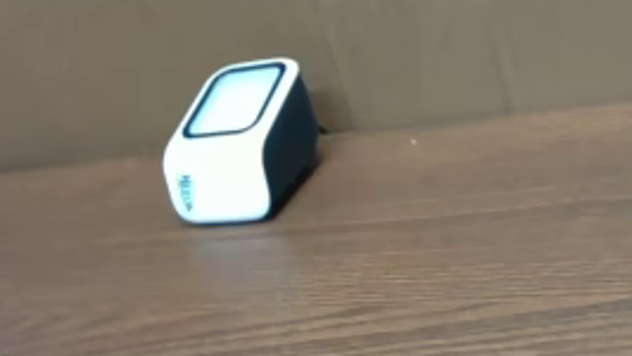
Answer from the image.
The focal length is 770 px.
(1) Say the depth of the spot at column 169, row 183.
Solution: 0.619 m.
(2) Say the depth of the spot at column 497, row 53.
Solution: 0.618 m.
(3) Say the depth of the spot at column 122, row 155.
Solution: 0.855 m.
(4) Say the depth of the spot at column 326, row 255.
Solution: 0.526 m.
(5) Say the depth of the spot at column 523, row 183.
Solution: 0.524 m.
(6) Say the depth of the spot at column 36, row 205.
Solution: 0.793 m.
